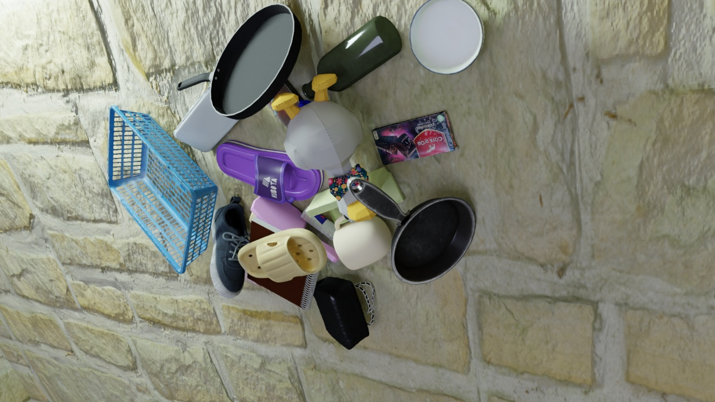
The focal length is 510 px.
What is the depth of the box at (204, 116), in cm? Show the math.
Opposite edges: (210, 91), (174, 136)
Real span across the line of sight ≈ 12.6 cm
Span in the image = √((210 - 174)² + (136 - 91)²) = 58 px
Distance = focal length · real span / span in the image = 510 · 12.6 / 58 = 110.8 cm
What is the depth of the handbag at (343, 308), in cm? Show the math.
Opposite edges: (347, 279), (347, 349)
Real span across the line of sight ≈ 16.2 cm
Span in the image = 349 - 279 = 70 px
Distance = focal length · real span / span in the image = 510 · 16.2 / 70 = 118.0 cm
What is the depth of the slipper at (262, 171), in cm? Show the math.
Opposite edges: (216, 153), (320, 188)
Real span across the line of sight ≈ 23.9 cm
Span in the image = √((320 - 216)² + (188 - 153)²) = 110 px
Distance = focal length · real span / span in the image = 510 · 23.9 / 110 = 110.8 cm
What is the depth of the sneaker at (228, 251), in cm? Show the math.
Opposite edges: (234, 196), (226, 298)
Real span across the line of sight ≈ 24.0 cm
Span in the image = √((234 - 226)² + (298 - 196)²) = 102 px
Distance = focal length · real span / span in the image = 510 · 24.0 / 102 = 120.0 cm
